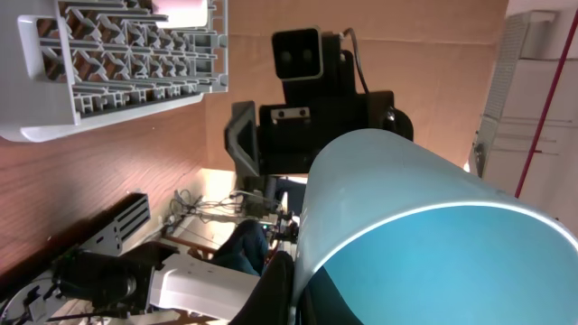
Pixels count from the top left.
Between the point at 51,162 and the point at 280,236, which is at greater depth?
point at 280,236
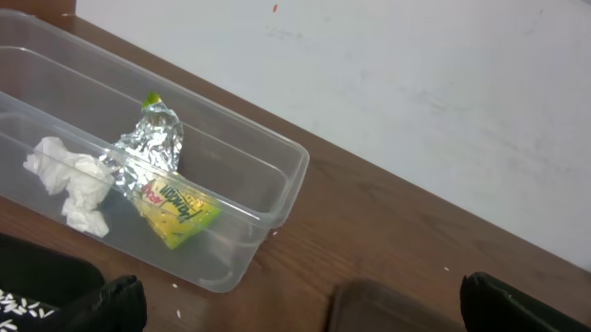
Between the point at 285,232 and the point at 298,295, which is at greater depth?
point at 285,232
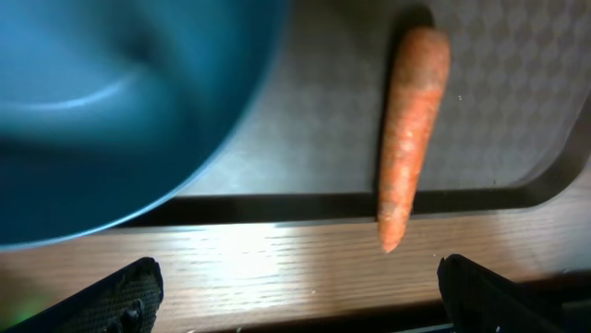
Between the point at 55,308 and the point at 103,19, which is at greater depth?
point at 103,19
